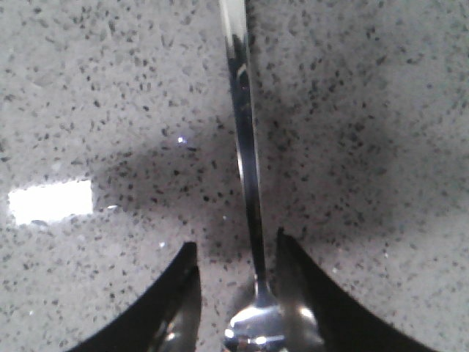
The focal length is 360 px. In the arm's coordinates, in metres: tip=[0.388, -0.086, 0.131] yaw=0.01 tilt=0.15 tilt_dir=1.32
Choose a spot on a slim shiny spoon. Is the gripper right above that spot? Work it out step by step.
Slim shiny spoon: at (248, 184)
Where the gripper would land: (238, 237)
Offset right in the picture ≈ 0.004 m
Offset up in the picture ≈ 0.022 m
Picture right, in the arm's axes = (cos(yaw), sin(yaw)) = (cos(0.01), sin(0.01)) = (1.000, 0.010)
Picture up, in the arm's axes = (-sin(yaw), cos(yaw)) = (-0.010, 1.000)
Move = offset right · picture right + offset up · picture up = 0.004 · (1.000, 0.010) + 0.022 · (-0.010, 1.000) = (0.004, 0.022) m
Goal = tip + move = (0.388, -0.086) + (0.004, 0.022) = (0.392, -0.064) m
Length of the move = √(0.004² + 0.022²) = 0.022 m
Lined up (within 0.02 m)? 0.022 ≥ 0.02, so no
